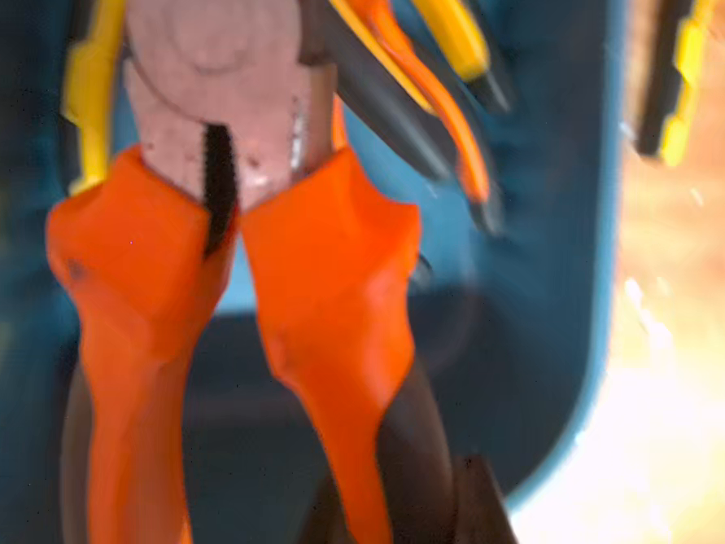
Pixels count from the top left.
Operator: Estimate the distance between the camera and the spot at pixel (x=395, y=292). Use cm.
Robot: 7.1 cm
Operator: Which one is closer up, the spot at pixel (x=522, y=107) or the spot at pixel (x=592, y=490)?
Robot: The spot at pixel (x=522, y=107)
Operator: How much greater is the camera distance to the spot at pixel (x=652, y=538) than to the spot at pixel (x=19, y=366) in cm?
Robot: 11.8 cm
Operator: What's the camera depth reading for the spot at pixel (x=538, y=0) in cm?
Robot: 16.0 cm
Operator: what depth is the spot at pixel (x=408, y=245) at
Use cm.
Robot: 7.2 cm
